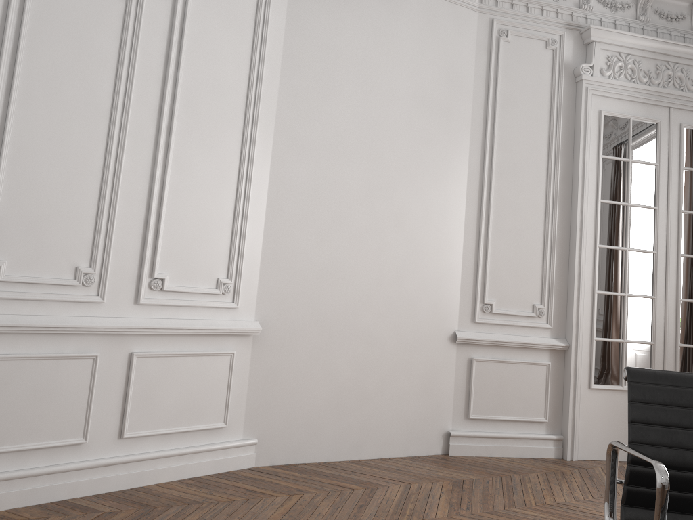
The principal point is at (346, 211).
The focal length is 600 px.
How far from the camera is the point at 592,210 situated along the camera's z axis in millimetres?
4378

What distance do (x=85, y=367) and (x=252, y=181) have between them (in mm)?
1320

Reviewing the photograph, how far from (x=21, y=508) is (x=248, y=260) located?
1.56 meters

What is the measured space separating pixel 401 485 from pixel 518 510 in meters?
0.62

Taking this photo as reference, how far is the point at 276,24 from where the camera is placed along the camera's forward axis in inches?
143

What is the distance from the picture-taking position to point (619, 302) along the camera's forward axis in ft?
14.3

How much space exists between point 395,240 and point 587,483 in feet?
6.16

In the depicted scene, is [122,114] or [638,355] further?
[638,355]

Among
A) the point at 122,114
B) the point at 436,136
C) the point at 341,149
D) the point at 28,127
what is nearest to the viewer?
the point at 28,127

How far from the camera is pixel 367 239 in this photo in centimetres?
384

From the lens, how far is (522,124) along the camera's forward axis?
4.38 meters

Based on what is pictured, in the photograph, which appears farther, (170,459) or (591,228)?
(591,228)

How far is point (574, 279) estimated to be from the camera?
426 cm

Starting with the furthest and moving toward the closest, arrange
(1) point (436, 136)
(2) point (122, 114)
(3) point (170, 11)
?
(1) point (436, 136) > (3) point (170, 11) > (2) point (122, 114)

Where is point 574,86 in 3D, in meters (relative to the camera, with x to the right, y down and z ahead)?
(1.72, -0.94, 4.51)

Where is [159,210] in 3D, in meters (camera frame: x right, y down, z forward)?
(-0.96, 0.00, 3.08)

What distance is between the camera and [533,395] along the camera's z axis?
4186 mm

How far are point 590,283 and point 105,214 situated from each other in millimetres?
3290

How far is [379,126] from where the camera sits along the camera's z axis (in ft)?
12.9

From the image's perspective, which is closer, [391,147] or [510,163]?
[391,147]

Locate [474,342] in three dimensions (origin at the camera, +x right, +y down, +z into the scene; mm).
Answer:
(881, 898, 4109)

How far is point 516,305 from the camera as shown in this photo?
4.24 metres

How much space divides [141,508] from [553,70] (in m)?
3.87
